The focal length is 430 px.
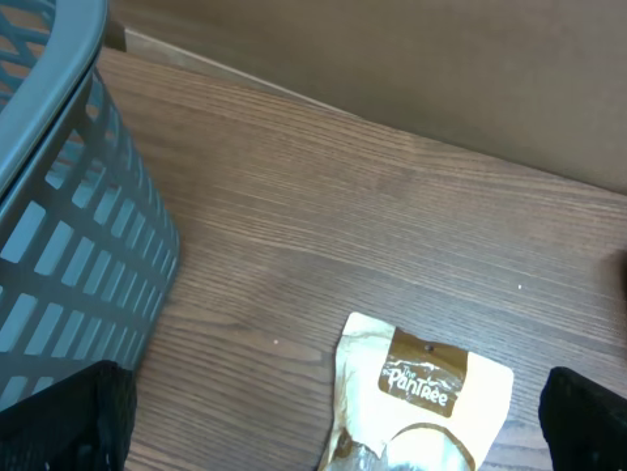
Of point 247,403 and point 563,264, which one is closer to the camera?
point 247,403

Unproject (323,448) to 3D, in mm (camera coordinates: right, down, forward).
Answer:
(9, 182, 361)

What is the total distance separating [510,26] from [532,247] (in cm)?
21.0

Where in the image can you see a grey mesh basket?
(5, 196)

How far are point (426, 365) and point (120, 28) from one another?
0.580 meters

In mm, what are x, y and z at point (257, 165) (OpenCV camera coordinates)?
(-59, -76, 463)

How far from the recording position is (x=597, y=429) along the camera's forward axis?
73 mm

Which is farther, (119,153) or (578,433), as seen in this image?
(119,153)

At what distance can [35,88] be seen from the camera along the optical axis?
0.156m

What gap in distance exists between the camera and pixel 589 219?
1.406ft

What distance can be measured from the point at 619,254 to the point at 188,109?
19.26 inches

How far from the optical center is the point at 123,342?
31.2 centimetres

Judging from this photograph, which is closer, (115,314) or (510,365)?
(115,314)

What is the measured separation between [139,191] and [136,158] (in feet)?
0.068

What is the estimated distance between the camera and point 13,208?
6.16 inches

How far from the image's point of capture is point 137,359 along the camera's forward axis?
36.6 cm

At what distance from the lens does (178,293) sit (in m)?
0.415

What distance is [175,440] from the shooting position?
36.8 centimetres
